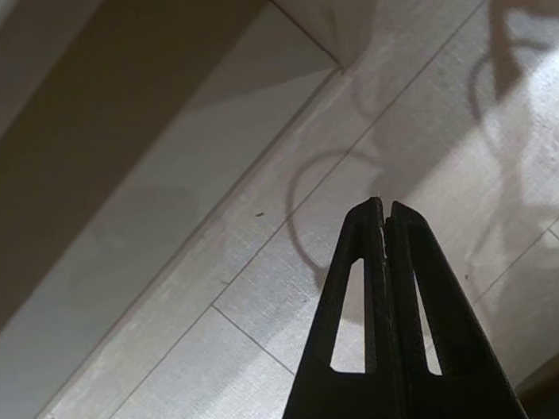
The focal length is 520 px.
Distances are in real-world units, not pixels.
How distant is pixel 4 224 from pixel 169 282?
156 millimetres

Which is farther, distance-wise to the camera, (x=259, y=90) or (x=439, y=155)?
(x=439, y=155)

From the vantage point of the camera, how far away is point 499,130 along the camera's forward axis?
47.7 cm

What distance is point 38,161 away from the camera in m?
0.460

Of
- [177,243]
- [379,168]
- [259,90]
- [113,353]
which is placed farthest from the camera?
[113,353]

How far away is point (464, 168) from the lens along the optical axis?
48.6 cm

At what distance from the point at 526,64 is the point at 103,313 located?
45.4 cm

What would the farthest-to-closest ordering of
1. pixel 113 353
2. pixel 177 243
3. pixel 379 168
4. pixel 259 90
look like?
pixel 113 353 > pixel 379 168 > pixel 177 243 > pixel 259 90

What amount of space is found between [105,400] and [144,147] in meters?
0.300

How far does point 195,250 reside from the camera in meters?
0.535

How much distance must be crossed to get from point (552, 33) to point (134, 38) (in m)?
0.368

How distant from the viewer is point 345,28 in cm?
48.3

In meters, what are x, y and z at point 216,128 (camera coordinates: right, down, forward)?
(-0.050, -0.067, 0.436)

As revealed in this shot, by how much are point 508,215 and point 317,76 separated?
23.5cm

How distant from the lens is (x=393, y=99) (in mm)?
488

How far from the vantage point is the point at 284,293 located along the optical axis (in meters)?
0.529

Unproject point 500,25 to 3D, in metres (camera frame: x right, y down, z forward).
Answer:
(0.205, -0.171, 0.464)

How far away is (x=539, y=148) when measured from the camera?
47.5 cm

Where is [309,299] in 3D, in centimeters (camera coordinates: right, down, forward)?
(3.2, 9.3, 52.9)

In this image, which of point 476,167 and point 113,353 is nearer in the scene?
point 476,167

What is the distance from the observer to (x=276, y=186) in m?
0.515

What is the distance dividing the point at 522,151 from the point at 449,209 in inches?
3.52

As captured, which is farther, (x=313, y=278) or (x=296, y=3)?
(x=313, y=278)
